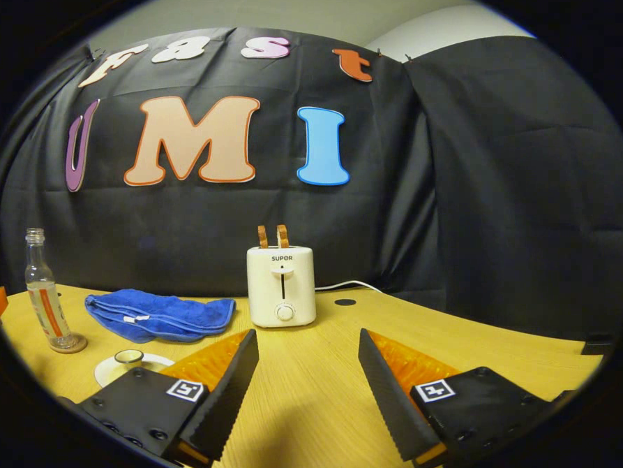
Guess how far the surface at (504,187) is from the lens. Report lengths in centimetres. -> around 49.9 cm
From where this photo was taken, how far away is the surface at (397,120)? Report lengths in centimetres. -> around 74.2 cm
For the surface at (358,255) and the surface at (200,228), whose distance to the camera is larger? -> the surface at (358,255)
